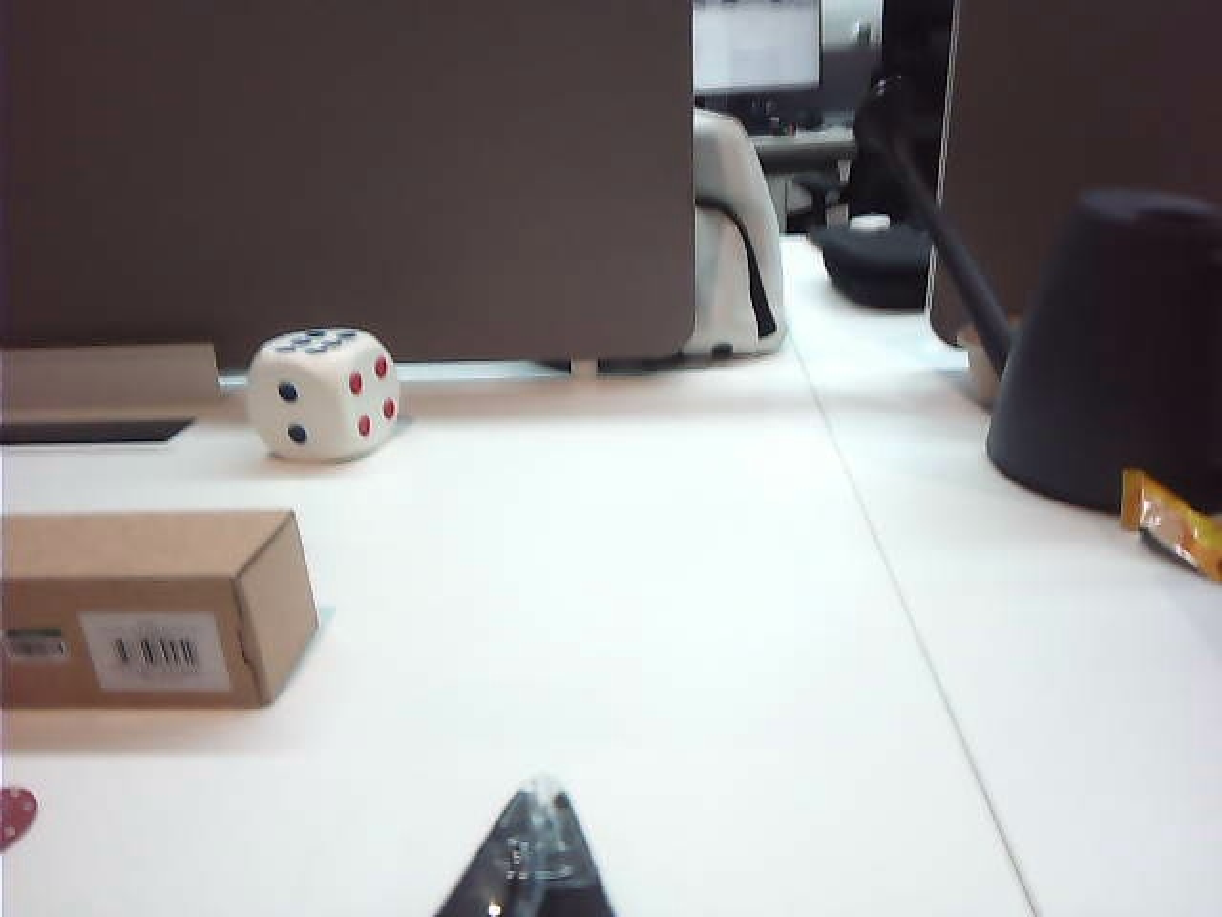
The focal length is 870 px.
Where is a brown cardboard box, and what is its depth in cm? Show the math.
Location: (128, 610)
Endpoints: (158, 514), (158, 705)
Span in the image = 705 − 514 = 191 px
Physical span ≈ 8.8 cm
Distance = focal length × physical span ÷ span in the image = 870 × 8.8 ÷ 191 = 40.1 cm
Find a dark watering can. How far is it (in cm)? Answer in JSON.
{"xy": [1110, 371], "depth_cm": 49.4}
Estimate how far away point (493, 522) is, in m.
0.54
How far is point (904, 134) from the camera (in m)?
0.68
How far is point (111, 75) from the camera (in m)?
0.69
